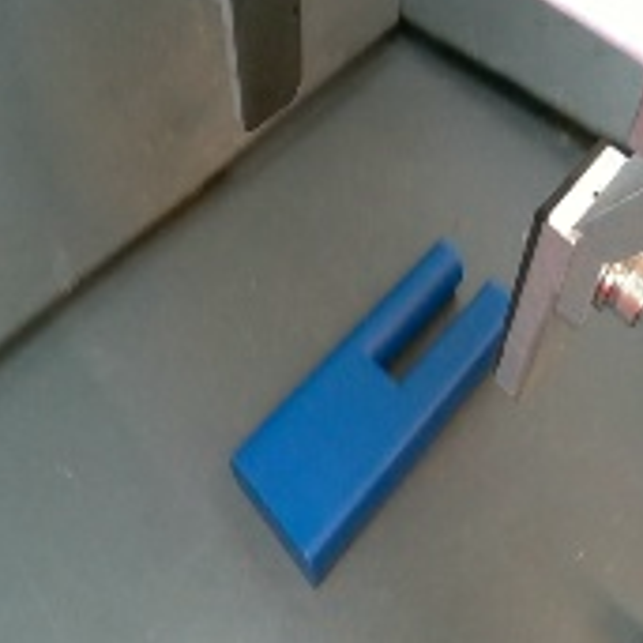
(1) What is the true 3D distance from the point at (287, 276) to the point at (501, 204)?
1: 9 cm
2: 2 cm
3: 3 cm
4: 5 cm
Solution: 1
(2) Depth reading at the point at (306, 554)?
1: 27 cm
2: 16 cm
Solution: 2
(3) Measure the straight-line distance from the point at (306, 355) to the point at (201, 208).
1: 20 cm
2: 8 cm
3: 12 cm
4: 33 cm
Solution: 2
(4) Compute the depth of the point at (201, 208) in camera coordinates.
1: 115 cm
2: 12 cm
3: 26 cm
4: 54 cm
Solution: 3
